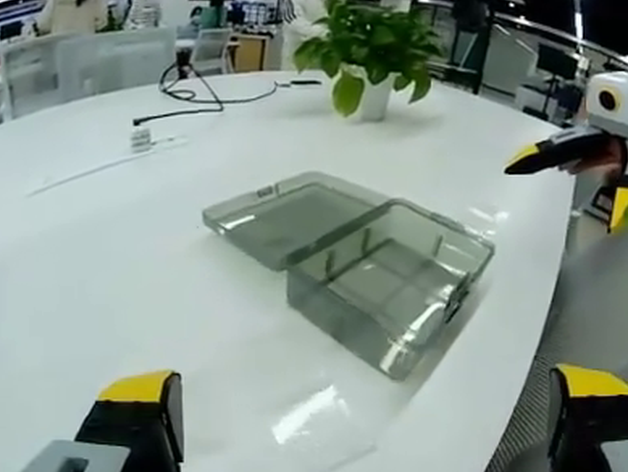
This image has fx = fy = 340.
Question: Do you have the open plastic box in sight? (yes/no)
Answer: yes

